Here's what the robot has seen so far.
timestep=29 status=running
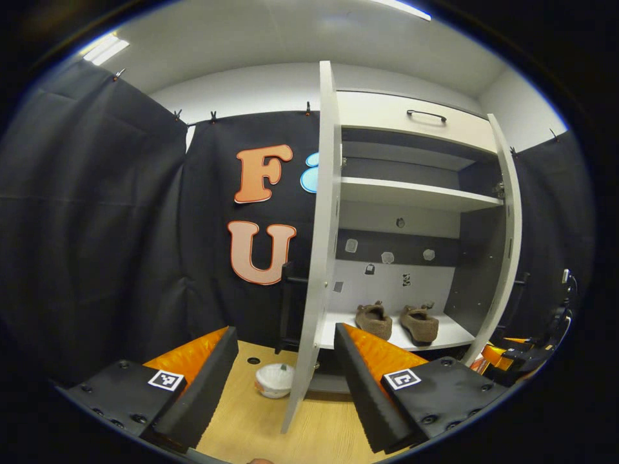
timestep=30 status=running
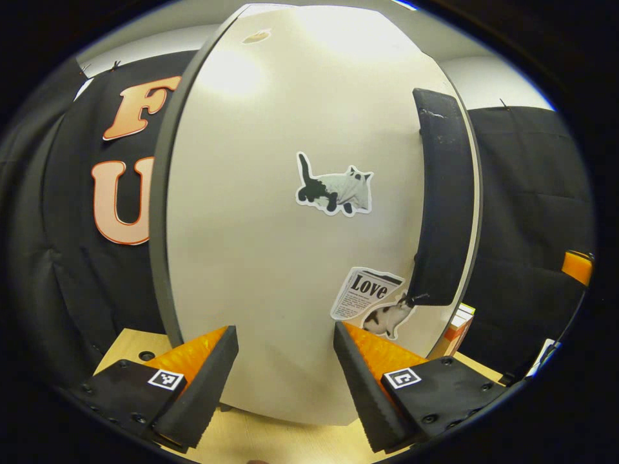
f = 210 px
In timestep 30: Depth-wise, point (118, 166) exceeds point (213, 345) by 30 centimeters.
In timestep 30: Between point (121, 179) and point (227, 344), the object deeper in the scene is point (121, 179).
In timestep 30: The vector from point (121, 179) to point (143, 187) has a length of 10 centimeters.
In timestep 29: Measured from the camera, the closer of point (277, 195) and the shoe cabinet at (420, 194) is the shoe cabinet at (420, 194).
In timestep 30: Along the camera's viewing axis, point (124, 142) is 39 centimeters out.
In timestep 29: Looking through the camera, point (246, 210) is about 96 centimeters away.
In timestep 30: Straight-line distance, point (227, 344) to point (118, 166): 68 centimeters.
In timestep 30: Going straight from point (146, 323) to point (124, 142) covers 70 centimeters.
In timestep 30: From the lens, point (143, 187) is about 45 centimeters away.
